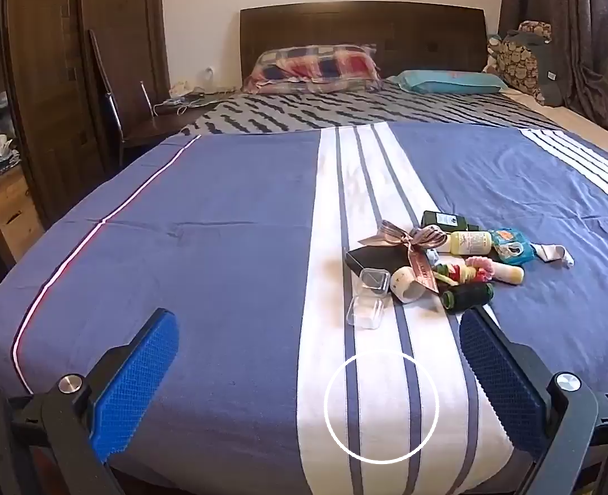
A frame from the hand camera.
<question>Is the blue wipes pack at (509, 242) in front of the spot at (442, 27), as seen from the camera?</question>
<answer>Yes</answer>
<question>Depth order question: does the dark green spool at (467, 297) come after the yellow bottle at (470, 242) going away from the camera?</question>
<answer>No</answer>
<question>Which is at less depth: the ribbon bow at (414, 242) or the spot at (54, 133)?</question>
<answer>The ribbon bow at (414, 242)</answer>
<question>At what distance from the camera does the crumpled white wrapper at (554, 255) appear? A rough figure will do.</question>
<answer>0.37 metres</answer>
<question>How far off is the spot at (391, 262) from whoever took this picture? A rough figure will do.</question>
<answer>0.39 metres</answer>
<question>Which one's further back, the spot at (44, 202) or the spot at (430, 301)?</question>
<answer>The spot at (44, 202)</answer>
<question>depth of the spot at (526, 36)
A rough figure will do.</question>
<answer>1.31 metres</answer>
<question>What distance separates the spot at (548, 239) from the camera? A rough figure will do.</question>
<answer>0.41 metres</answer>
